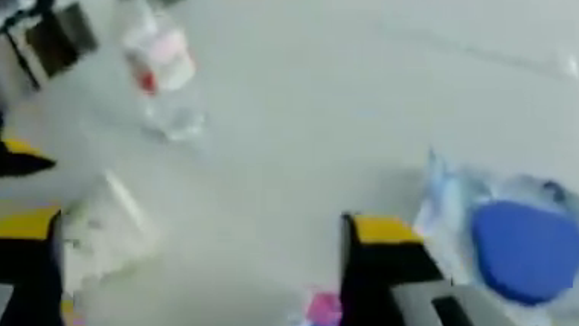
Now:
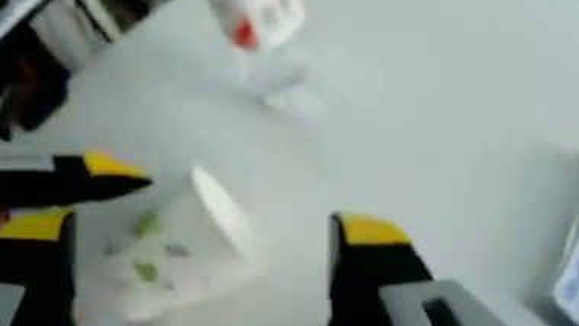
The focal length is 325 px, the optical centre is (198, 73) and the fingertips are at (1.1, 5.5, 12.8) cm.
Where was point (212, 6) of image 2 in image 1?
[126, 59]
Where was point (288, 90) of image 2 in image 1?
[183, 125]
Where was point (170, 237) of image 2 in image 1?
[91, 225]
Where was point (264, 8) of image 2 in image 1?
[163, 63]
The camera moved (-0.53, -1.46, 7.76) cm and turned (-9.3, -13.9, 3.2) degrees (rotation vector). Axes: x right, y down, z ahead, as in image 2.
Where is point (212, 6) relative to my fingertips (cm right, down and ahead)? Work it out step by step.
Same point in image 1: (126, 59)
Lens distortion: small
Without the rotation = (126, 59) rotated by (9.3, 13.9, -3.2) degrees = (203, 8)
Parallax in x = 203 - 212 = -9 px, too small to triangulate
Depth by eye ≈ 20.9 cm
Right of the camera = (x - centre x) × depth / focal length = (212 - 198) × 20.9 / 325 = 0.9 cm
Down from the camera = (y - centre y) × depth / focal length = (6 - 73) × 20.9 / 325 = -4.3 cm
From the fingertips = (right, down, depth) - fingertips = (0.9, -4.3, 20.9) - (1.1, 5.5, 12.8) = (-0.2, -9.8, 8.1) cm
Would closing now pinch that exact spot? no
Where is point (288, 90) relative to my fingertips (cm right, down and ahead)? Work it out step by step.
Same point in image 1: (183, 125)
Lens distortion: too large to triangulate
Depth by eye ≈ 24.2 cm
Right of the camera ≈ 6.9 cm
Down from the camera ≈ 1.3 cm
From the fingertips = (right, down, depth) - fingertips = (6.9, 1.3, 24.2) - (1.1, 5.5, 12.8) = (5.8, -4.2, 11.4) cm
Would closing now pinch that exact spot? no
